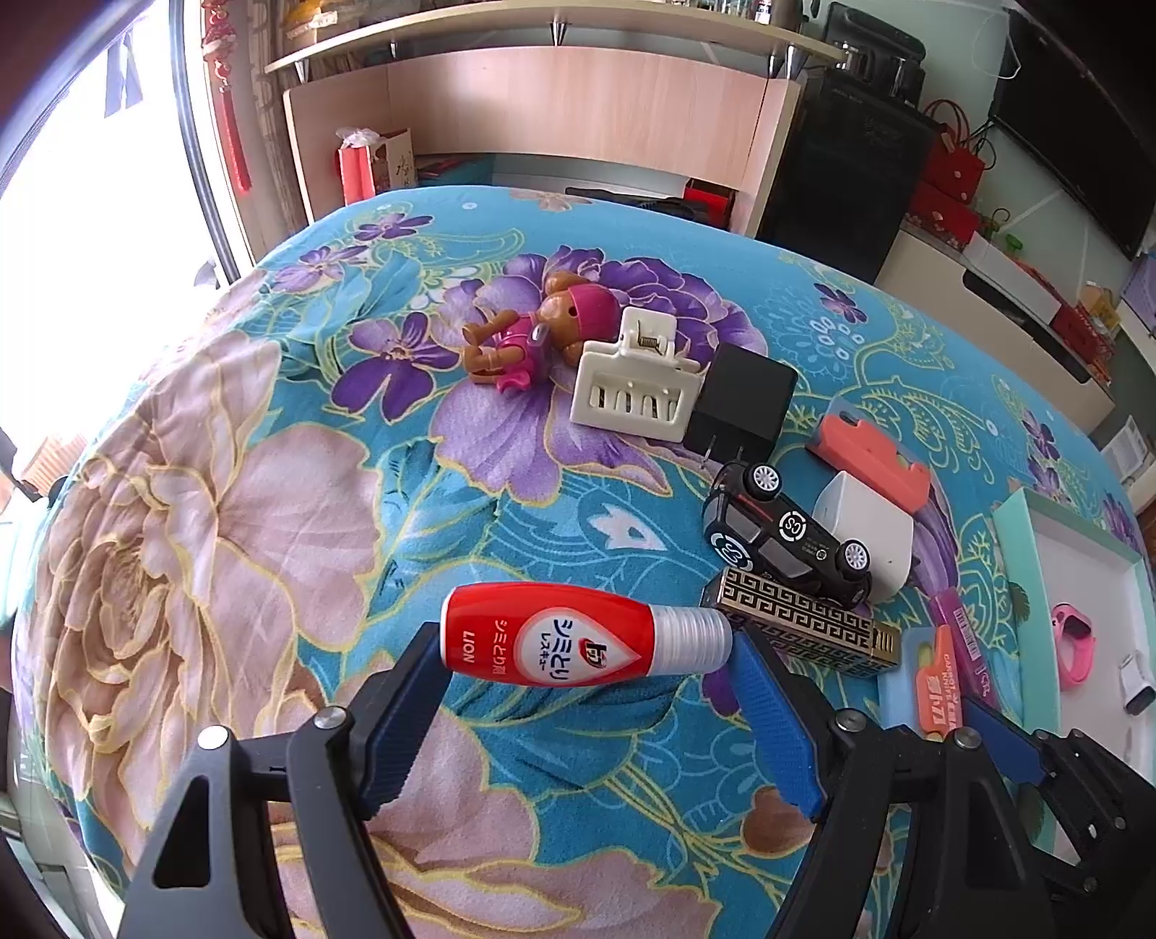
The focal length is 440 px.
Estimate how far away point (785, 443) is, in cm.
20.1
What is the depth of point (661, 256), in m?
0.281
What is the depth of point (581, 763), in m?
0.120
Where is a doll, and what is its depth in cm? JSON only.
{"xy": [579, 311], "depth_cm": 19.1}
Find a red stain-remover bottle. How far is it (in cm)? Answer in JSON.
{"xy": [515, 633], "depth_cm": 10.1}
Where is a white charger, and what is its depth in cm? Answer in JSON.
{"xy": [849, 506], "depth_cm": 15.5}
